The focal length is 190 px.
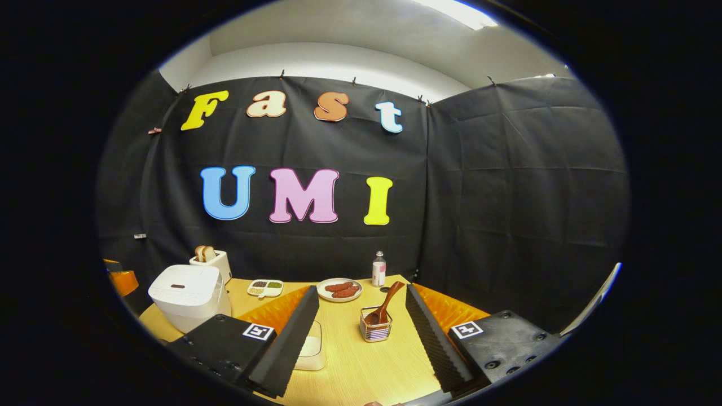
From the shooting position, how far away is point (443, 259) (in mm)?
1015

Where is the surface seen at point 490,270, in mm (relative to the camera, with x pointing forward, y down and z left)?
(726, 388, -686)

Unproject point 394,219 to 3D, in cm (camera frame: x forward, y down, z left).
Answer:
(109.3, 8.9, -20.1)

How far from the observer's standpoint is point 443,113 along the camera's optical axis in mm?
1147

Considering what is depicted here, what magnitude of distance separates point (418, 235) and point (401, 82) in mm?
1603

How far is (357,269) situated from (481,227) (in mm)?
759

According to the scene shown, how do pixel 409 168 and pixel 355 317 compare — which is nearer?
pixel 355 317

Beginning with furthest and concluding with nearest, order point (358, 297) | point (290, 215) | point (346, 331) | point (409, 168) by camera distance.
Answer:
point (409, 168), point (290, 215), point (358, 297), point (346, 331)

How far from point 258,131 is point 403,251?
119.8 centimetres

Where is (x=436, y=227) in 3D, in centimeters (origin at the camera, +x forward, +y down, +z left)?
(111.2, 15.4, -49.0)

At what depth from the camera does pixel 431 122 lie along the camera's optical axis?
4.128 feet

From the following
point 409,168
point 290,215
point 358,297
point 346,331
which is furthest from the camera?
point 409,168

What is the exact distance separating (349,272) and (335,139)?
2.845 ft

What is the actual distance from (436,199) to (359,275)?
746mm

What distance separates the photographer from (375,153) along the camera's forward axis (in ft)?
3.52

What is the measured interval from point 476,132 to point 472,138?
0.06m

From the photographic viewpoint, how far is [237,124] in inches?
29.22

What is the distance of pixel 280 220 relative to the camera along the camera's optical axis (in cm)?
85.1

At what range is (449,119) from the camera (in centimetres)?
109.8

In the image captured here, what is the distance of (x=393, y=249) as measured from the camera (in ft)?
3.55

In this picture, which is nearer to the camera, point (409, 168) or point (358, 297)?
point (358, 297)

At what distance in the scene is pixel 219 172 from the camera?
2.371ft

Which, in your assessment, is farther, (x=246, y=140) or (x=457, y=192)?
(x=457, y=192)
